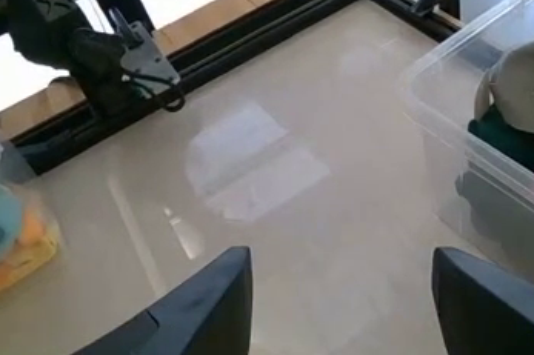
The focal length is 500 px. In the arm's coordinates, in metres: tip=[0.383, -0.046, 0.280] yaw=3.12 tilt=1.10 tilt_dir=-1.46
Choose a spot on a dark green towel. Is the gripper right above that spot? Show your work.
Dark green towel: at (508, 134)
Where the gripper would land: below the picture
Gap right in the picture ≈ 0.096 m
Gap up in the picture ≈ 0.201 m
Picture right, in the arm's axes = (cos(yaw), sin(yaw)) = (cos(3.12), sin(3.12)) = (-1.000, 0.022)
Picture up, in the arm's axes = (-sin(yaw), cos(yaw)) = (-0.022, -1.000)
Move = gap right · picture right + gap up · picture up = 0.096 · (-1.000, 0.022) + 0.201 · (-0.022, -1.000) = (-0.100, -0.199) m
New position = tip + move = (0.383, -0.046) + (-0.100, -0.199) = (0.283, -0.245) m
Length of the move = √((-0.100)² + (-0.199)²) = 0.223 m
Lined up (within 0.02 m)? 0.223 ≥ 0.02, so no
